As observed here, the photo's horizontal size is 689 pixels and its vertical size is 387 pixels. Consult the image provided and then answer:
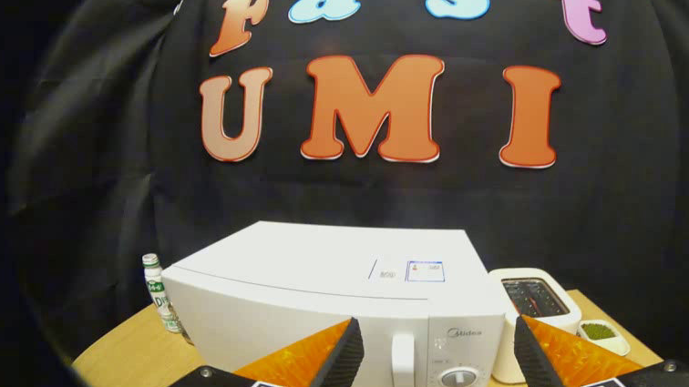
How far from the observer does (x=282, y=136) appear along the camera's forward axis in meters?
0.742

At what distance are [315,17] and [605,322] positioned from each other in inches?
42.45

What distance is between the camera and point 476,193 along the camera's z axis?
0.633m

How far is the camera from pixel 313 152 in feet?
2.370

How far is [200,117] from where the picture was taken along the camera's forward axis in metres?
0.824

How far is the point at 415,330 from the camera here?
0.242 m

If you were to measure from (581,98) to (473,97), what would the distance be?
28.9cm

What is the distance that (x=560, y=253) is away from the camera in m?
0.592

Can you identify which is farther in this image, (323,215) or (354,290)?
(323,215)

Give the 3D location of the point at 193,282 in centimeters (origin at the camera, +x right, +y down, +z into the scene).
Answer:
(-17.8, 10.7, 29.1)

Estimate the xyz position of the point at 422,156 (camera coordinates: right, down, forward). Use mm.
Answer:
(173, -98, 652)

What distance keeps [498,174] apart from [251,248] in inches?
21.33

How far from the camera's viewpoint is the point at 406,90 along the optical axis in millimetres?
638

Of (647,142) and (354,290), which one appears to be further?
(647,142)

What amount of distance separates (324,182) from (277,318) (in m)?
0.494

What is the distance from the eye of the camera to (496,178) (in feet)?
2.021
